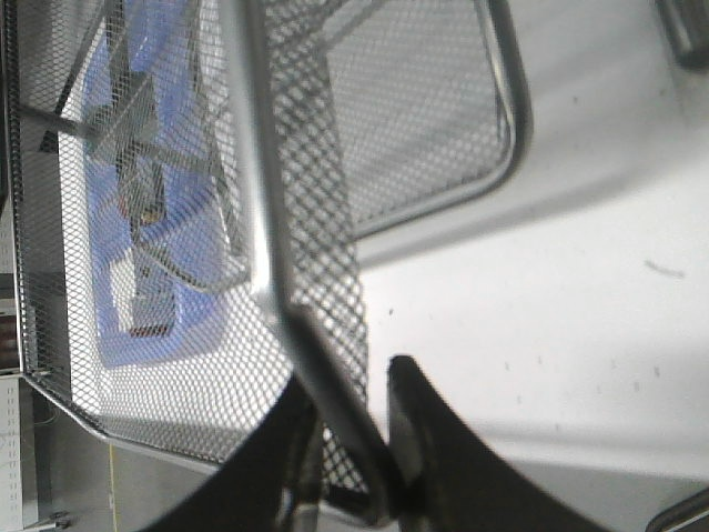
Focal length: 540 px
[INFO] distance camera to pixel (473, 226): 20.1 centimeters
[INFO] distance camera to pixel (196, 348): 22.8 centimeters
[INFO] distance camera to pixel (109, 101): 27.0 centimeters
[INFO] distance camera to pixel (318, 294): 10.6 centimeters
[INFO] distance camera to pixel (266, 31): 6.9 centimeters
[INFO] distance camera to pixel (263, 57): 6.7 centimeters
